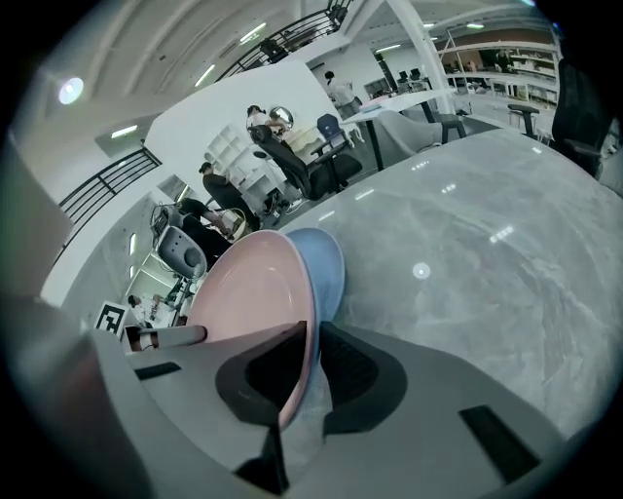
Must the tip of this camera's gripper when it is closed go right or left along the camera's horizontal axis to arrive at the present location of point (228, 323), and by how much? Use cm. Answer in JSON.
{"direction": "left", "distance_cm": 11.2}

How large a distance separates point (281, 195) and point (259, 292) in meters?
3.240

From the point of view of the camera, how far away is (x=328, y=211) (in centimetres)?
34.9

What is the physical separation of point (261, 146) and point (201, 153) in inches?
120.26

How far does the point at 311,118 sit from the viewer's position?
7.865 ft

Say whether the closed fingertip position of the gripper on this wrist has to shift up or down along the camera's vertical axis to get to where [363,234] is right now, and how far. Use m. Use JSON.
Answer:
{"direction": "up", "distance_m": 0.083}

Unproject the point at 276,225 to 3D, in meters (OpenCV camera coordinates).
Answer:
(-0.619, -0.422, 2.332)

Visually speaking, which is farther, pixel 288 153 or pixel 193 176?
pixel 193 176

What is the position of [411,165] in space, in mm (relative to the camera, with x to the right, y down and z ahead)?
(220, -197, 272)

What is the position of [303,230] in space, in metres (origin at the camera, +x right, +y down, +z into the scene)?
(-0.023, -0.041, 0.286)

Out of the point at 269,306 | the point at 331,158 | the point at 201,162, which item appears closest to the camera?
the point at 269,306

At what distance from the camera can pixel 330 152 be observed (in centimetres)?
92.1

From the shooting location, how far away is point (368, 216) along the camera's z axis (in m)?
0.263

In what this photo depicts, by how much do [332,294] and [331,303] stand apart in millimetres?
13

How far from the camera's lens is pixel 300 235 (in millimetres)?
288

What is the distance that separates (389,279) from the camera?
179 millimetres

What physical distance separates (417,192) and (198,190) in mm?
4577

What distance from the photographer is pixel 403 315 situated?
0.146 metres

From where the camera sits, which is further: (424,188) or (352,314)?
(424,188)

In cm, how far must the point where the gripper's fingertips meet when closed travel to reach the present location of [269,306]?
6.5

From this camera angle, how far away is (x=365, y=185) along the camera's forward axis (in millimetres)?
324

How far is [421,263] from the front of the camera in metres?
0.164

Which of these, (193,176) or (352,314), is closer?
(352,314)

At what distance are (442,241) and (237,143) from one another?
3743mm

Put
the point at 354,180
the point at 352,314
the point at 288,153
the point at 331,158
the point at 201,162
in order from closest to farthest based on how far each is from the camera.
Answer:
the point at 352,314
the point at 331,158
the point at 288,153
the point at 354,180
the point at 201,162

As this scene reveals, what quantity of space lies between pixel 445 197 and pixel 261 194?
3746 millimetres

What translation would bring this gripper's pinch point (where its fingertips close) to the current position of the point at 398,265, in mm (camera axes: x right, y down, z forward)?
(119, -34, 75)
